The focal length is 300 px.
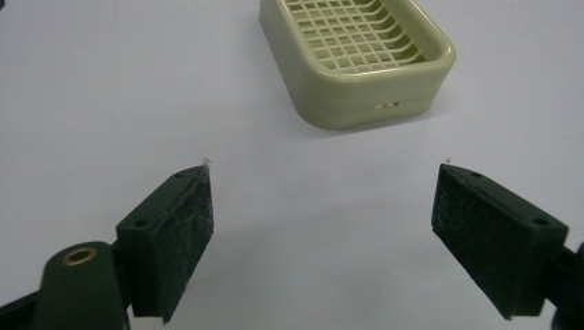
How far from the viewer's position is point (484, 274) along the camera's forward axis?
0.253ft

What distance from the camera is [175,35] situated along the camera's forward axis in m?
0.197

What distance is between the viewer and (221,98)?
0.558ft

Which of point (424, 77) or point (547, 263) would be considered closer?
point (547, 263)

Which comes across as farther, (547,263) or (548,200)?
(548,200)

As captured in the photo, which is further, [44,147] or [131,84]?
[131,84]

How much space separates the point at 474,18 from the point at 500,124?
113 mm

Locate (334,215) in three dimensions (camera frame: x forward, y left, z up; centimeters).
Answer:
(13.7, -1.9, -2.3)

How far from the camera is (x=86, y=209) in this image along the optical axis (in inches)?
5.09

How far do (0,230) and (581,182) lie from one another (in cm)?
27.6

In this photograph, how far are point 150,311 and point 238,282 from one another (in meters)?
0.053

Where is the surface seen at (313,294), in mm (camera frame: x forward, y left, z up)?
(118, -8, -51)

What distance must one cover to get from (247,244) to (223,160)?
44mm

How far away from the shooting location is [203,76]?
0.178 meters

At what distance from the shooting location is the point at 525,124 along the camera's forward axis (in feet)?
0.581

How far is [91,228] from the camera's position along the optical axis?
0.410 feet

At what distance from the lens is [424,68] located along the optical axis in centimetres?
14.8

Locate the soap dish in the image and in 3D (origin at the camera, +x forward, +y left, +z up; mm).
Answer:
(358,58), at (173, -39, 62)
